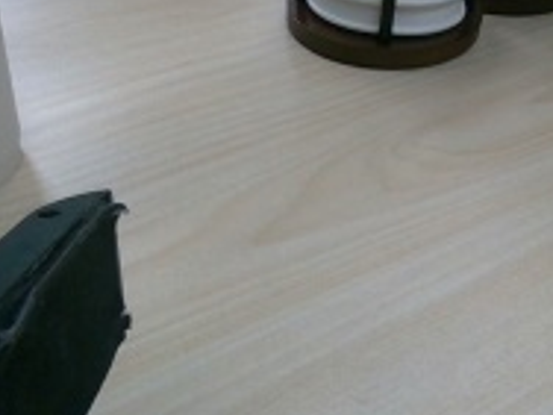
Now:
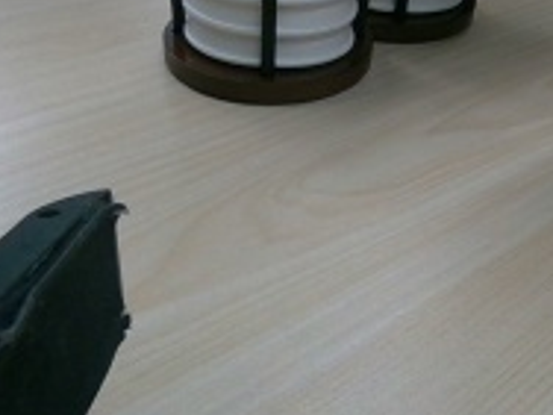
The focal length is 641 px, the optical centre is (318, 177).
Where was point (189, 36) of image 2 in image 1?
[312, 3]
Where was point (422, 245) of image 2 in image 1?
[525, 202]
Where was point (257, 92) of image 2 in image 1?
[373, 57]
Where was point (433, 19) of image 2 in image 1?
out of view
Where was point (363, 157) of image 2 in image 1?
[470, 121]
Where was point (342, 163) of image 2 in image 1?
[451, 125]
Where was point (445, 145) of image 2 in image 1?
[549, 113]
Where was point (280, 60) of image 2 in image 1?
[397, 28]
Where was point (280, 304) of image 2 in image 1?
[397, 244]
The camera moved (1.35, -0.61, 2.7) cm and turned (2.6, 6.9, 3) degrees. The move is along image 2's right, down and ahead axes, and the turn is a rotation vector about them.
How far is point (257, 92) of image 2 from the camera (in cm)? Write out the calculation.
Same point in image 1: (373, 57)
Lens distortion: small
Corrected for the turn = (373, 57) rotated by (-2.6, -6.9, -3) degrees = (290, 86)
Parallax in x = 290 − 257 = 33 px
Pixels from centre = 290 − 318 = -28 px
Depth = (focal length × move right − pixels from centre × move ahead) ÷ parallax = (641 × 1.35 − (-28) × 2.7) ÷ 33 = (865.35 − (-75.6)) ÷ 33 = 940.95 ÷ 33 = 28.5 cm
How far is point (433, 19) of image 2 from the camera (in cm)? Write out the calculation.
Same point in image 1: out of view, so can't triangulate
Estimated depth ≈ 34.8 cm
